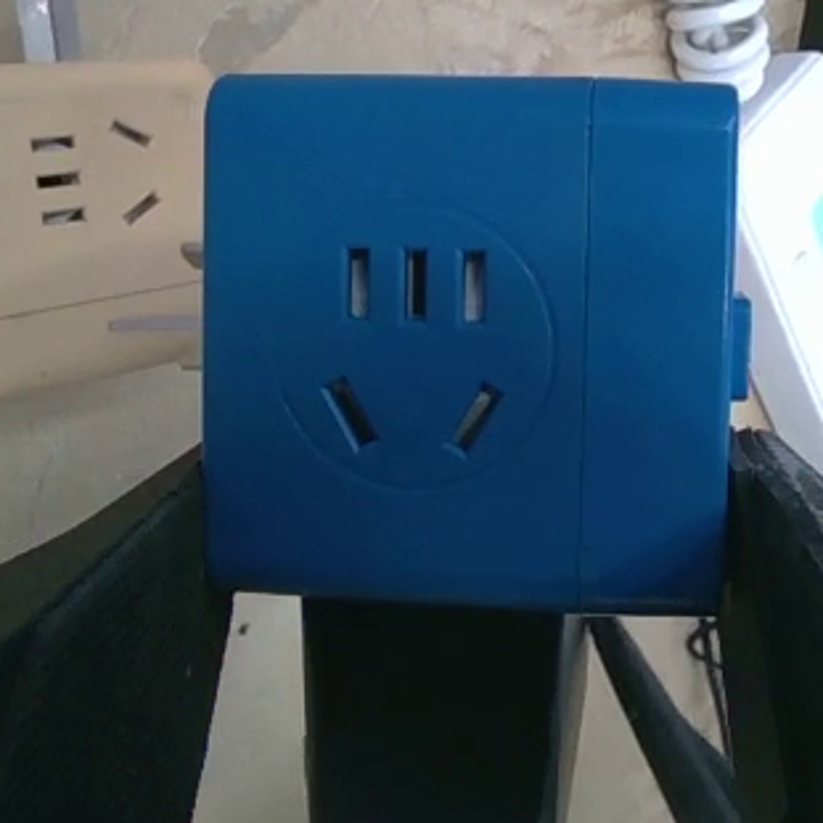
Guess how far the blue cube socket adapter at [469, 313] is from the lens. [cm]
12.1 centimetres.

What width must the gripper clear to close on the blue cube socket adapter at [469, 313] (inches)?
2.3 inches.

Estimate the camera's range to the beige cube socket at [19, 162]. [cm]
19.3 centimetres.

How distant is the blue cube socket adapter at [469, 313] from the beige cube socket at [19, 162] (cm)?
11.1 centimetres.

